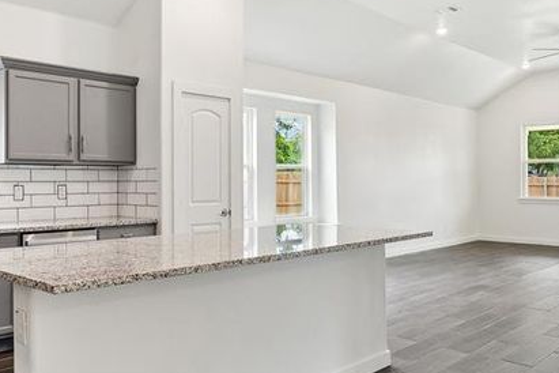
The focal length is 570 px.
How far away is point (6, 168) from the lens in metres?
4.56

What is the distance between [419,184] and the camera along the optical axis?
968 centimetres

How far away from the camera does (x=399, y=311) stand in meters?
5.42

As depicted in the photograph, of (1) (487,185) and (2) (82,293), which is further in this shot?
(1) (487,185)

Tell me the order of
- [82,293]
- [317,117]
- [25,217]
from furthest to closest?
1. [317,117]
2. [25,217]
3. [82,293]

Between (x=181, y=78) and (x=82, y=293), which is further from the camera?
(x=181, y=78)

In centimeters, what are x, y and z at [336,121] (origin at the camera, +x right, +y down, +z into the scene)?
(76, -90, 793)

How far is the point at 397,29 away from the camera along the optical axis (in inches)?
283

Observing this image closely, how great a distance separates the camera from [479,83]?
10133mm

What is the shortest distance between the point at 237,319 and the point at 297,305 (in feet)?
1.51

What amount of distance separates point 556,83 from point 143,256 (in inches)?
387

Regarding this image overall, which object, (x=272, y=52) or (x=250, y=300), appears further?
(x=272, y=52)

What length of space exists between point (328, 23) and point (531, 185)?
620 cm

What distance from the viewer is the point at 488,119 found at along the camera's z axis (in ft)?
37.0

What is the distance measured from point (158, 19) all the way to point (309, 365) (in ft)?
10.1

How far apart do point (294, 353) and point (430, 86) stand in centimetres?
710

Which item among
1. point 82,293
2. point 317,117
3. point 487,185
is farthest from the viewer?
point 487,185

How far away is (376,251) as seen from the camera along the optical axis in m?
3.75

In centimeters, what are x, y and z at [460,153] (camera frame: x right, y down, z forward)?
(328, -63, 1083)

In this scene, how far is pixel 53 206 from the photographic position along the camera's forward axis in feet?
16.0

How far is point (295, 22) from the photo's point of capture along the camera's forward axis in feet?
20.5

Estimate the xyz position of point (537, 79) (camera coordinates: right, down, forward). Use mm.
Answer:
(4590, -1931, 10650)

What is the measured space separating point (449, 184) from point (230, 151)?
622 centimetres
